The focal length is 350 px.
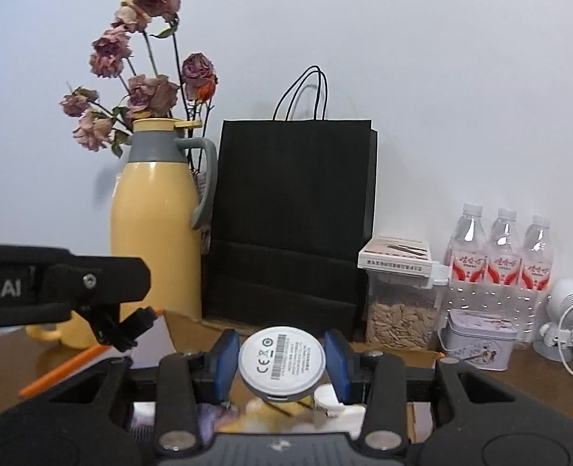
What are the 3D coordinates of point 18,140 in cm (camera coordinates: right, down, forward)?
(-96.9, -35.5, 96.3)

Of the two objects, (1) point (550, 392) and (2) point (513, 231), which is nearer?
(1) point (550, 392)

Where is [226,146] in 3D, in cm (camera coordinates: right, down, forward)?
(-9.8, -14.4, 56.4)

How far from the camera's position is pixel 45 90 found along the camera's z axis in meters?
0.879

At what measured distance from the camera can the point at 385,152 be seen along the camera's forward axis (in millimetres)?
570

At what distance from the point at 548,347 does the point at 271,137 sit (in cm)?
58.3

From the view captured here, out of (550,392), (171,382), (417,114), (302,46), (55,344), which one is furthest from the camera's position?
(302,46)

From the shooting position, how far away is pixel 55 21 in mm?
845

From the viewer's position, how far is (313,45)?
23.06 inches

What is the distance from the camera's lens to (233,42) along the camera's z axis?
0.639 m

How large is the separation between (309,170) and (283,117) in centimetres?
17.1

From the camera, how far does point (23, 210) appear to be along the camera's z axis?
981 millimetres

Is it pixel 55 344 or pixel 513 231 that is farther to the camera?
pixel 513 231

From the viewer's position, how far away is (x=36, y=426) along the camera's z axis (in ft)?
0.155

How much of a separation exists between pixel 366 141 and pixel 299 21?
0.319 m

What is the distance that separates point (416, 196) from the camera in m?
0.561

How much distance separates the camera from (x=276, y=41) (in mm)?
608

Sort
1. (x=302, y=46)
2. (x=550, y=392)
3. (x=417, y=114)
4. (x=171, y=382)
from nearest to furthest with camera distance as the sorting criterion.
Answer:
1. (x=171, y=382)
2. (x=550, y=392)
3. (x=417, y=114)
4. (x=302, y=46)

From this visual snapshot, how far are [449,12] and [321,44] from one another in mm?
248

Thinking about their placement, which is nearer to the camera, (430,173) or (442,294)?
(442,294)

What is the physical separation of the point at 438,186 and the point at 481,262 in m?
0.144

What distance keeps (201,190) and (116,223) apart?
152 millimetres

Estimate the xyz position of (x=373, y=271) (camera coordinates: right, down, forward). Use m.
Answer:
(0.118, 0.051, 0.465)
